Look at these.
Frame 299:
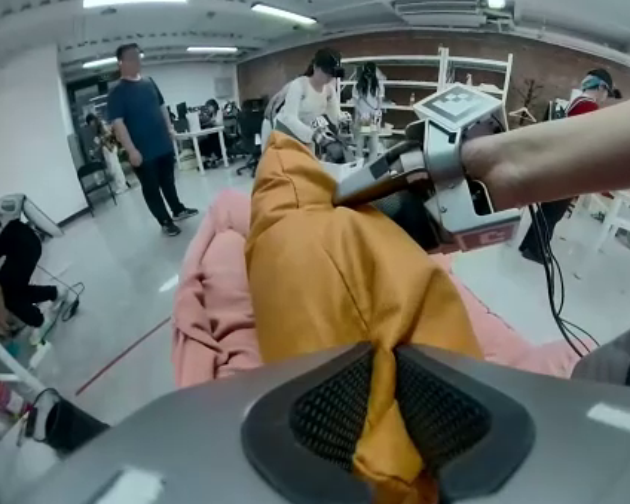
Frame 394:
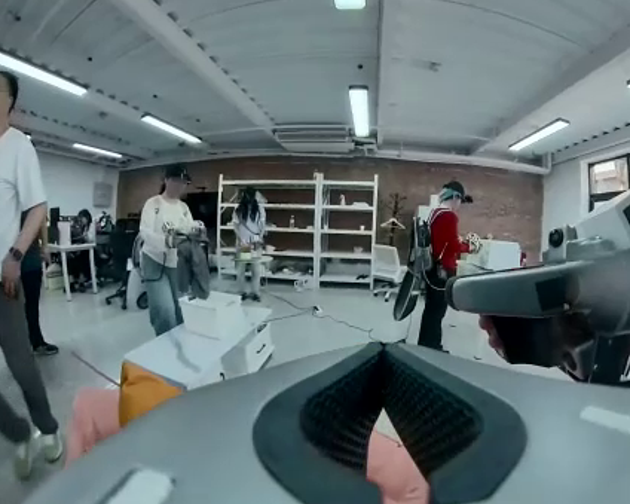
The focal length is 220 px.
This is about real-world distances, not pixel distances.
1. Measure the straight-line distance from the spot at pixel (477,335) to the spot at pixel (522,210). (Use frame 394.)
139.2 inches
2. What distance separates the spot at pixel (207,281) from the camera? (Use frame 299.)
10.1 inches
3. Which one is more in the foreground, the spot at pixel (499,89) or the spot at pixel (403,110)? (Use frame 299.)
the spot at pixel (499,89)
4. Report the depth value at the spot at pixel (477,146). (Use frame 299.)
5.1 inches
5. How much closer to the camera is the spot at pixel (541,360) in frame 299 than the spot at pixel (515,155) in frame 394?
113.0 inches
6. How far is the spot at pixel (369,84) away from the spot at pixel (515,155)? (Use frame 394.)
144.3 inches
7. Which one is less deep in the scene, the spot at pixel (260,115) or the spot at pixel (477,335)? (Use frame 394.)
the spot at pixel (477,335)
